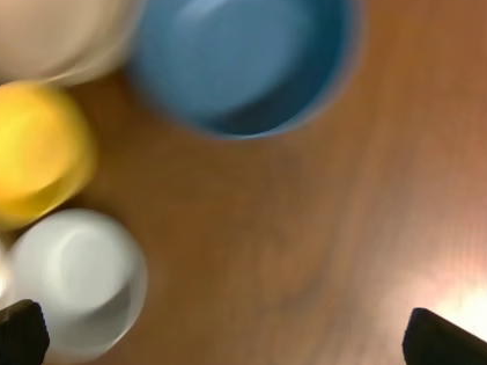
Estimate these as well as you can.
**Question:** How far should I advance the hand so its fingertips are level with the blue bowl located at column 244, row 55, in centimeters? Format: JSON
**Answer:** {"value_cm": 29.1}

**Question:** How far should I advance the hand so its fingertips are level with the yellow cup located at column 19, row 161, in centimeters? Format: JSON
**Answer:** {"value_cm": 27.5}

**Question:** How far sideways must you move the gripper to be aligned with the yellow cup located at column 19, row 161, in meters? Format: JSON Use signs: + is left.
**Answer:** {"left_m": 0.199}

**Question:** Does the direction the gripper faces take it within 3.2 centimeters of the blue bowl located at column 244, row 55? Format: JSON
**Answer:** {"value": false}

